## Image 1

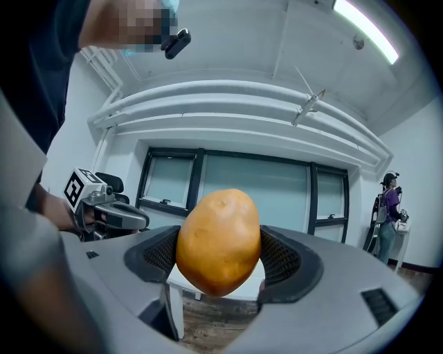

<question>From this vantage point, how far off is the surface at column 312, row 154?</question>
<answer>Looks like 44.0 in.</answer>
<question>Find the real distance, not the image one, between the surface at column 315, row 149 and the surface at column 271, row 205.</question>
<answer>Roughly 38.8 in in a straight line.</answer>
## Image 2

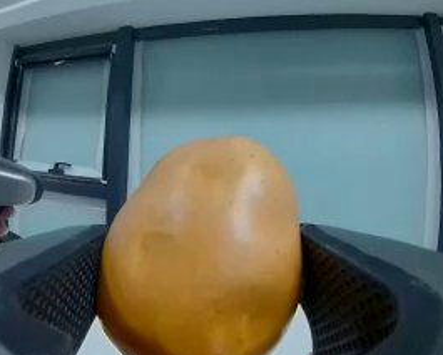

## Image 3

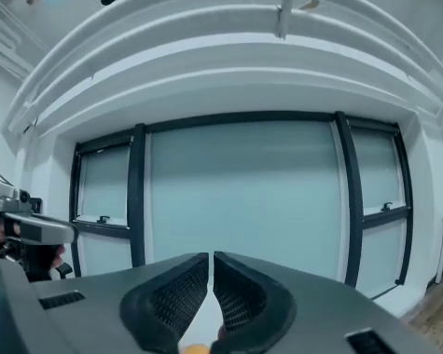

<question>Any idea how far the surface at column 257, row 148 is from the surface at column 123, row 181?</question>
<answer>roughly 46.7 in</answer>
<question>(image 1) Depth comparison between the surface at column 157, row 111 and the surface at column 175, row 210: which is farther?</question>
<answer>The surface at column 175, row 210 is the farther one.</answer>
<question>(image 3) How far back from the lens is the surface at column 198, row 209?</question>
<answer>Roughly 40.6 in from the viewpoint.</answer>
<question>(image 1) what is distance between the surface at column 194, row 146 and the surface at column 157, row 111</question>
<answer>Approximately 26.2 in.</answer>
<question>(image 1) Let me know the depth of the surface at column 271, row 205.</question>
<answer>Somewhere near 52.6 in.</answer>
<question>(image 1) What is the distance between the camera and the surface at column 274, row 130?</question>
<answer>It's 46.0 in away.</answer>
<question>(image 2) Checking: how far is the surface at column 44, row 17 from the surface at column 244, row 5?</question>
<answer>43.4 in or so.</answer>
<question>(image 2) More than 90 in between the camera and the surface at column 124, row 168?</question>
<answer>no</answer>
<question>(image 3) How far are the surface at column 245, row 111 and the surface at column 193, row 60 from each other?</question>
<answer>Straight line: 21.0 in.</answer>
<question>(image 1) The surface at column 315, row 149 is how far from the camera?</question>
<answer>Roughly 43.5 in.</answer>
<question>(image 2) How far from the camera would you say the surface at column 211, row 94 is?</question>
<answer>Roughly 50.0 in.</answer>
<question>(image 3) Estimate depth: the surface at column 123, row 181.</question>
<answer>The camera is 43.3 in from the surface at column 123, row 181.</answer>
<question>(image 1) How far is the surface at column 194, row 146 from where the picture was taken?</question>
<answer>I'd say 57.3 in.</answer>
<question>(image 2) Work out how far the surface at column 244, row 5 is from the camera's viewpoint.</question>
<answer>Estimated at 39.9 in.</answer>
